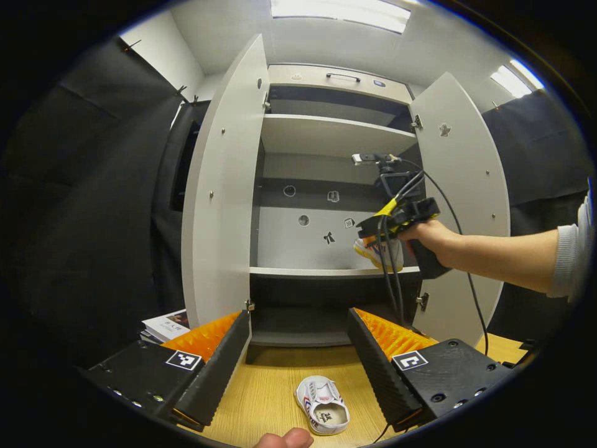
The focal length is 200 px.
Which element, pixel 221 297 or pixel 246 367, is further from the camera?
pixel 246 367

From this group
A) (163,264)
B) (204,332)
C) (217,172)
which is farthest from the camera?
(163,264)

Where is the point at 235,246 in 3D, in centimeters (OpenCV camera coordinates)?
(-10.4, 4.2, 31.4)

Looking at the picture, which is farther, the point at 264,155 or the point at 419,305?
the point at 264,155

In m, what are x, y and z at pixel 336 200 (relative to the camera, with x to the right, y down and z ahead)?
(0.138, -0.096, 0.703)

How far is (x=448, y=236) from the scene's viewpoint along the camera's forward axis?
21.6cm

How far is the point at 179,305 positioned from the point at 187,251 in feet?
2.694

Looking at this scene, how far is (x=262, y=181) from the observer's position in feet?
2.254

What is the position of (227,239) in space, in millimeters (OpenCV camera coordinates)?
(-103, 26, 277)

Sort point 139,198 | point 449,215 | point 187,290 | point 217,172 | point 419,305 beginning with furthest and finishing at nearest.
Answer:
point 139,198, point 419,305, point 449,215, point 217,172, point 187,290

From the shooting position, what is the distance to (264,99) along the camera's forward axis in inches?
16.83

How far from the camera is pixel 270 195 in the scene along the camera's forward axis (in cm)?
69.6

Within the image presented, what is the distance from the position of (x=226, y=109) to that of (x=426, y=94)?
0.558m

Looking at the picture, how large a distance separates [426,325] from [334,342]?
9.50 inches

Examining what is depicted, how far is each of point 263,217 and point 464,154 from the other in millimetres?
643

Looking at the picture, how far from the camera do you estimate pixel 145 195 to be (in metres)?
0.672

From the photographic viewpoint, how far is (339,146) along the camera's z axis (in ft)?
2.014

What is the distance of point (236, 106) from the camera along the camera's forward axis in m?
0.239

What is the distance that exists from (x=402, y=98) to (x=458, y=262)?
0.624m

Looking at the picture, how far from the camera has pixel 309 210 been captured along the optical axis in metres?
0.699

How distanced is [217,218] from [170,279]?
0.738 meters

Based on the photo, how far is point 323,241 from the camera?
27.50 inches

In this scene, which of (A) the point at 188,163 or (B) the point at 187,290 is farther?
(A) the point at 188,163
